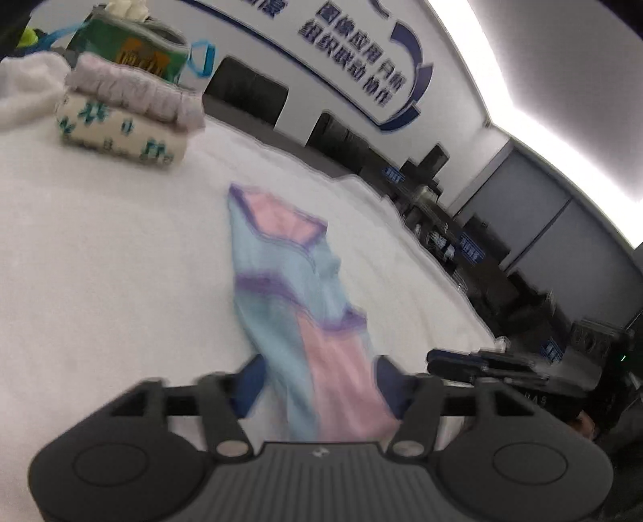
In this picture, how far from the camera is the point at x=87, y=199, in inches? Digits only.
7.1
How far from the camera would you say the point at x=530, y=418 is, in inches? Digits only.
2.4
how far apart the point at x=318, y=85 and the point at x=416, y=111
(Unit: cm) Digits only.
139.5
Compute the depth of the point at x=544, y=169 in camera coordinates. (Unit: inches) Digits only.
128.4
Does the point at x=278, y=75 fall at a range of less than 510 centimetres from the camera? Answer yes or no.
Yes.
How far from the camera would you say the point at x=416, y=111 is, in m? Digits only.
3.052
